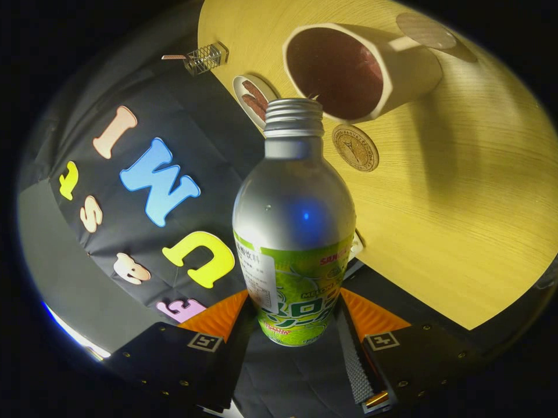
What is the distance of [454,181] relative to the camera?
5.54 inches

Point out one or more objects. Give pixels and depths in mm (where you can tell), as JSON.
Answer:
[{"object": "cup", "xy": [359, 69]}, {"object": "little dish", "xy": [253, 98]}, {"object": "round coaster", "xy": [356, 147], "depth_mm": 265}, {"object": "small wire rack", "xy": [205, 57]}]

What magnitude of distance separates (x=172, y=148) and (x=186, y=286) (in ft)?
2.39

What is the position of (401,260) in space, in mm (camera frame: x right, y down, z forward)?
(313, 152, 400)

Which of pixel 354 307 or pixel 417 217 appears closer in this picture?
pixel 354 307

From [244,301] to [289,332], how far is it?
42 millimetres

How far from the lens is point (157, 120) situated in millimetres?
589

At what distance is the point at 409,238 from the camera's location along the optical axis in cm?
30.7

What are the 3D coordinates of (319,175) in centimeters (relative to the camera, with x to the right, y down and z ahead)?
(1.7, -1.7, 7.9)

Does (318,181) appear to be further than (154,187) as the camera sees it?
No

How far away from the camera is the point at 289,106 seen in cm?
7.2

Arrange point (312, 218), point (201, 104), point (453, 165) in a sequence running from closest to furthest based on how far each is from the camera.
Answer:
point (312, 218), point (453, 165), point (201, 104)

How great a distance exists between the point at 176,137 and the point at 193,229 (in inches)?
17.44

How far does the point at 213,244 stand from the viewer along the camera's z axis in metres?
0.77

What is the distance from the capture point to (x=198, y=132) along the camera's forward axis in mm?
645

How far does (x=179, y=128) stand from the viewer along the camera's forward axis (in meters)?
0.62

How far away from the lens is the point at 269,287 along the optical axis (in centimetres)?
8.9

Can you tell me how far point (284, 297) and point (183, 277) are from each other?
89.6cm
